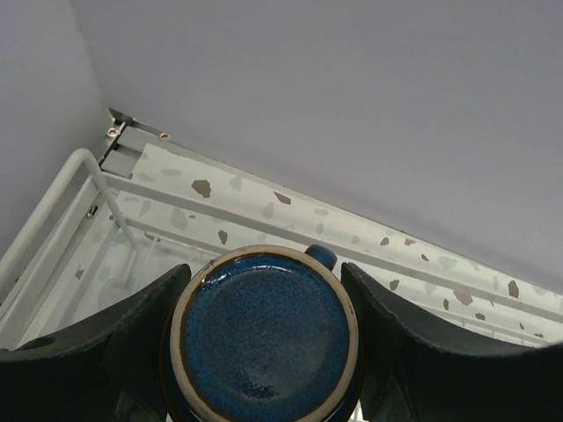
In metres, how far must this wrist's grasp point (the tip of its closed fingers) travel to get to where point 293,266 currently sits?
0.05

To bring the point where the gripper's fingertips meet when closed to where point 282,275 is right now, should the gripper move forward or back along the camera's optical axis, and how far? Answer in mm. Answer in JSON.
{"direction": "back", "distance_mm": 48}

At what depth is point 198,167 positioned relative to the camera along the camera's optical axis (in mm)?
309

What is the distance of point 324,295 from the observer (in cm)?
9.9

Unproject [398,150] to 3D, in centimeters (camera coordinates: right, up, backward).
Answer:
(8.4, 4.7, -25.7)

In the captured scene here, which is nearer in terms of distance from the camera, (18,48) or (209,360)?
(209,360)

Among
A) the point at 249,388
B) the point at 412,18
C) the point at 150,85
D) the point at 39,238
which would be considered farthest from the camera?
the point at 150,85

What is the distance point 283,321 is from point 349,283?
40mm

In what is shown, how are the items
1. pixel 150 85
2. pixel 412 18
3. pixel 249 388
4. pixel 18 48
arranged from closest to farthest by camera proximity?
pixel 249 388 < pixel 412 18 < pixel 18 48 < pixel 150 85

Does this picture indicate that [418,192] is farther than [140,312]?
Yes

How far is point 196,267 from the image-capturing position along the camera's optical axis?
272mm

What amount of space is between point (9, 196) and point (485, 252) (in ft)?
1.34

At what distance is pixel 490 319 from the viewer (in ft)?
1.05

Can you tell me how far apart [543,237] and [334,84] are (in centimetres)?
23.1

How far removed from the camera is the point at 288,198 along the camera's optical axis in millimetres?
318

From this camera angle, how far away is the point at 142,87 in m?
0.28

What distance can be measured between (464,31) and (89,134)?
302 millimetres

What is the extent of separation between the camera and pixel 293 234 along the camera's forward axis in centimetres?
30.4

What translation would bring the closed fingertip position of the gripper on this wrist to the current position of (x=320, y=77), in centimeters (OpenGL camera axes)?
(3.0, 11.2, -7.2)

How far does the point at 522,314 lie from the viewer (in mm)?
330

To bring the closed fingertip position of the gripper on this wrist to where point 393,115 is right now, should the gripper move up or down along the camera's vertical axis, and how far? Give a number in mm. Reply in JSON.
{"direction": "up", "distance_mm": 90}

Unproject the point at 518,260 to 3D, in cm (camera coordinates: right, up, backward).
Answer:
(23.1, -4.7, -33.8)

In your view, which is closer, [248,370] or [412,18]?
[248,370]

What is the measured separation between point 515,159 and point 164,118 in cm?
28.3

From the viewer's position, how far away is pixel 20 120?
222 mm

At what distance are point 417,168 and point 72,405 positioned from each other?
259mm

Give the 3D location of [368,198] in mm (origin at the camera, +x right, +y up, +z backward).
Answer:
(76, 15, -323)
